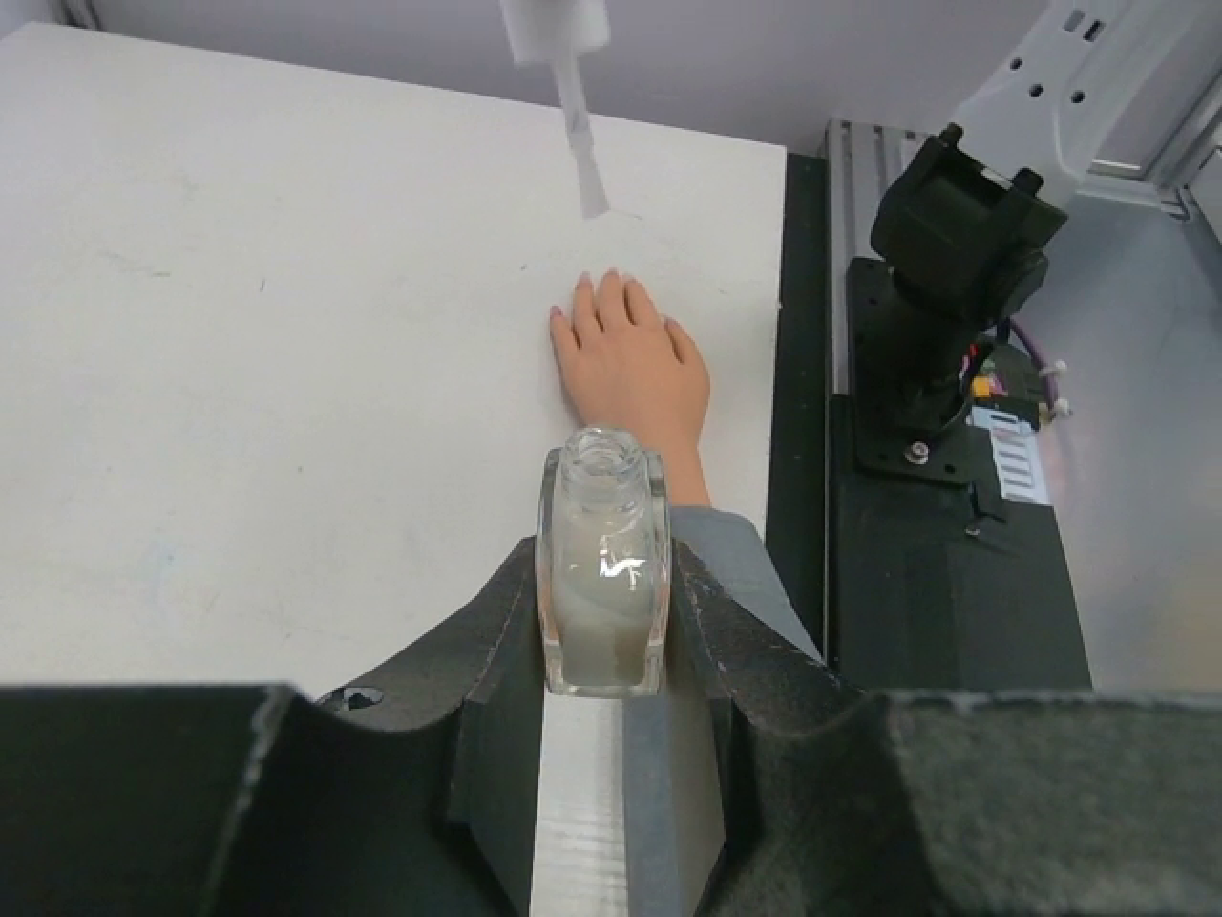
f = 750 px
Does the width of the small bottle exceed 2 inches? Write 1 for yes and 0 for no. 0
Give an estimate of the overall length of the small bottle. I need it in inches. I'd say 1.8 inches.
